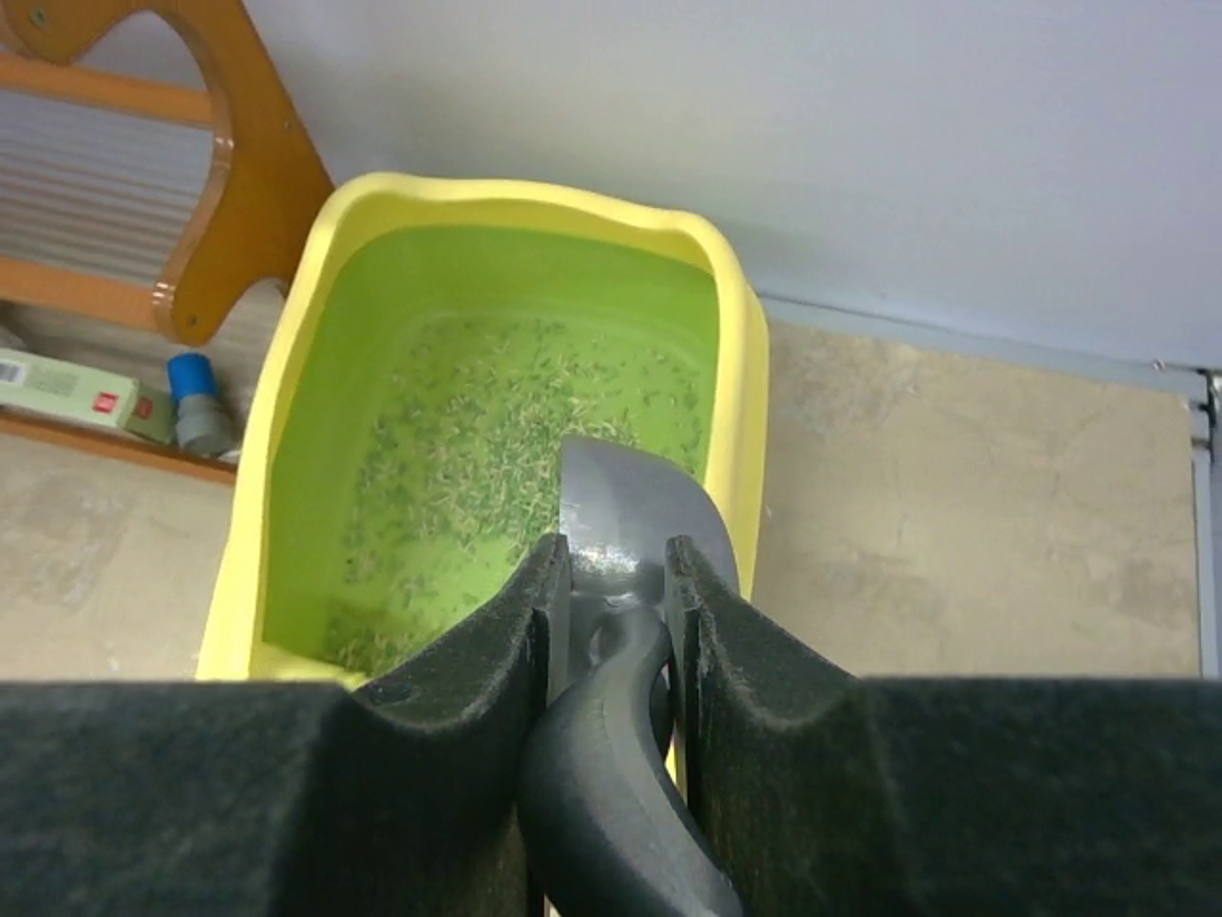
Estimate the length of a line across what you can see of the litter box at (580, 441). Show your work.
True span ≈ 27.0 cm
Edge pixels: (248, 422), (762, 452)
Span in pixels = √((762 − 248)² + (452 − 422)²) = 515 px
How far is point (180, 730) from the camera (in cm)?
3.3
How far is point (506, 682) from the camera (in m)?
0.08
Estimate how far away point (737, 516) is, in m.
0.38
